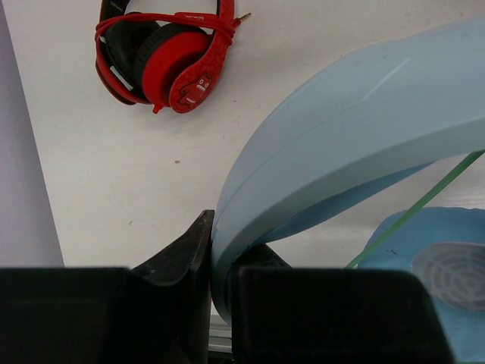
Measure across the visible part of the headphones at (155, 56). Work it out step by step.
Physical span: about 12.7 cm
Opposite edges: (96, 56), (225, 56)
Span in pixels = 225 - 96 = 129 px
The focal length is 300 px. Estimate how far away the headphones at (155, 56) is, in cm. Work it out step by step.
Depth = focal length * physical span / span in pixels = 300 * 12.7 / 129 = 29.5 cm
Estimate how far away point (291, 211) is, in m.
0.07
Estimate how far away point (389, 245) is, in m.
0.18
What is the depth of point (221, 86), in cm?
34.1
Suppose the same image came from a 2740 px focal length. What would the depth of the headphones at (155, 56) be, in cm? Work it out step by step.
Depth = focal length * physical span / span in pixels = 2740 * 12.7 / 129 = 269.8 cm
